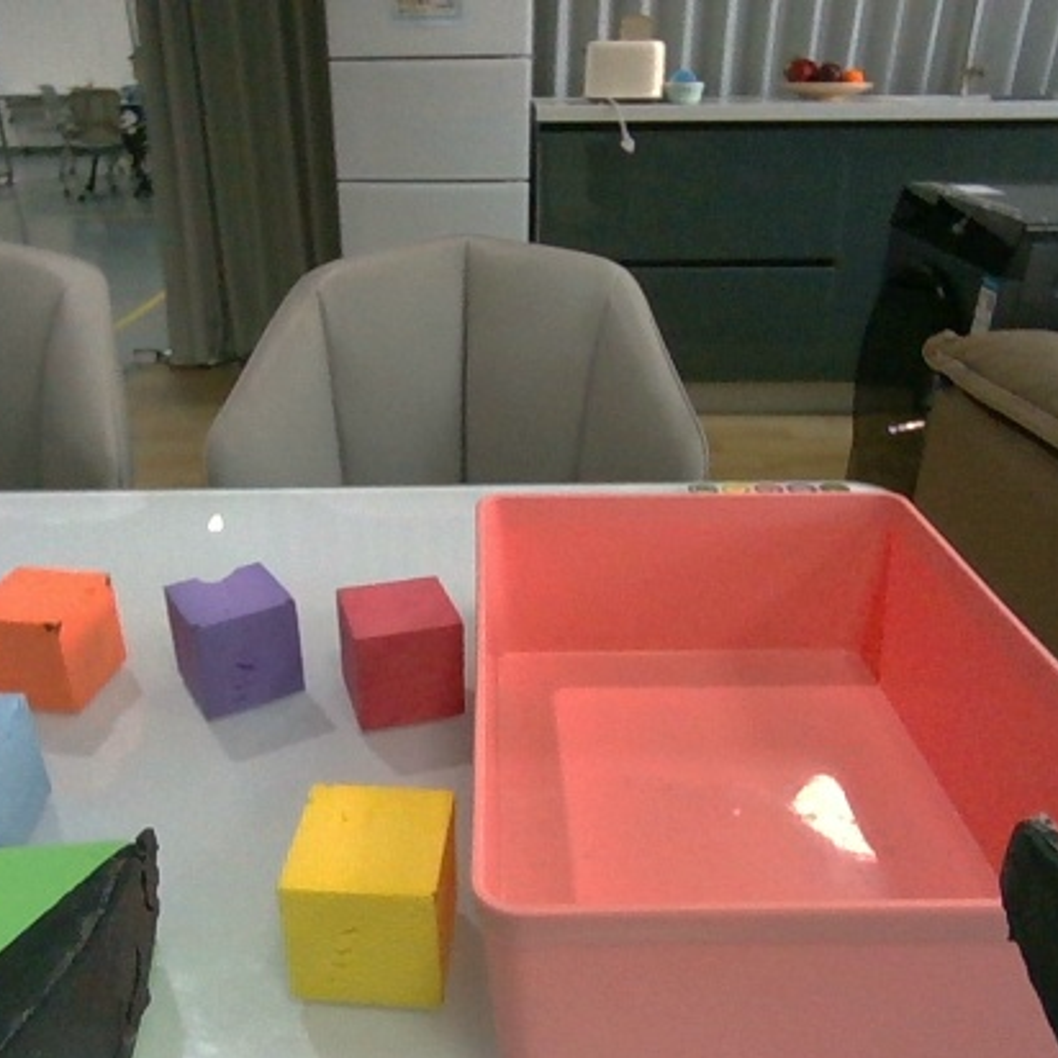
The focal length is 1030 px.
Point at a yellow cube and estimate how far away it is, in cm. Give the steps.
Location: (371, 889)
Edge pixels: (362, 1005), (372, 787)
Apparent span = √((372 - 362)² + (1005 - 787)²) = 218 px
True span ≈ 8.5 cm
Distance from the camera = focal length · true span / apparent span = 1030 · 8.5 / 218 = 40.2 cm
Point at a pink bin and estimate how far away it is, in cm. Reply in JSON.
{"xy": [802, 784], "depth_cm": 51.7}
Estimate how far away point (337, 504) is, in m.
0.837
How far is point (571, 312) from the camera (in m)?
1.017
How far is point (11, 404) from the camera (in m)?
1.030
